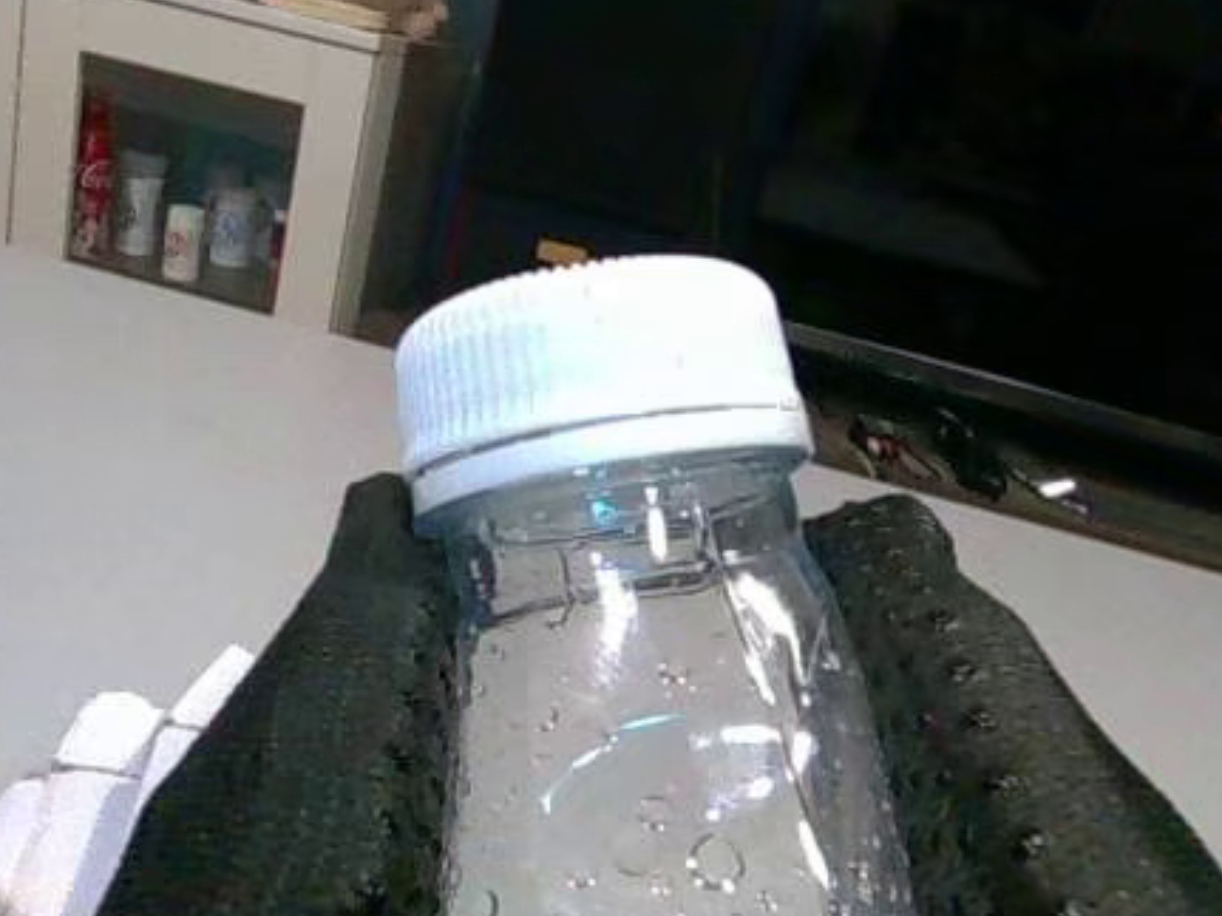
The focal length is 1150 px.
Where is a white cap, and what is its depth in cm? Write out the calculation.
Position in the image: (579, 367)
Edge pixels: (400, 402), (785, 347)
Span in pixels = sqrt((785 - 400)**2 + (402 - 347)**2) = 389 px
Real span ~ 3.0 cm
Distance = focal length * real span / span in pixels = 1150 * 3.0 / 389 = 8.9 cm
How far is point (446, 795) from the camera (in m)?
0.08
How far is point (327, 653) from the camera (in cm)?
7.4
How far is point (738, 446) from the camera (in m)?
0.08
